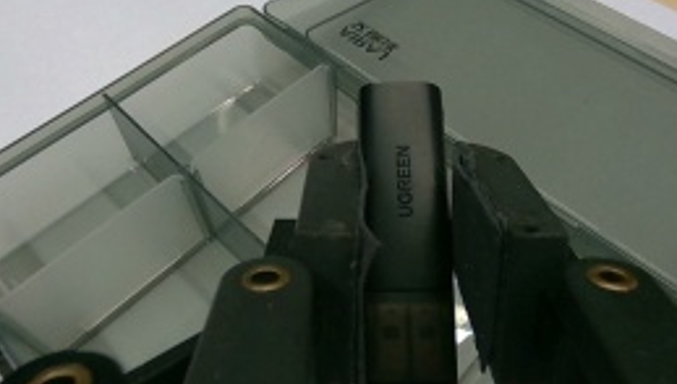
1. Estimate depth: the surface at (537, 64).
25.0 centimetres
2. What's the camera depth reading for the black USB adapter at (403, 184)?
9.0 centimetres
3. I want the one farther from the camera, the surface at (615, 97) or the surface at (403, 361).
The surface at (615, 97)
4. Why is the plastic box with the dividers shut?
It isn't shut; the box's lid is open.
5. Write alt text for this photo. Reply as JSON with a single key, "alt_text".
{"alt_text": "A black UGREEN USB device between the dark jaws of a gripper, above an open clear plastic box with dividers."}
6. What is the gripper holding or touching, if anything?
A black USB device
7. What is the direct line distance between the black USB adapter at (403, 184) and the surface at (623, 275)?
3.4 centimetres
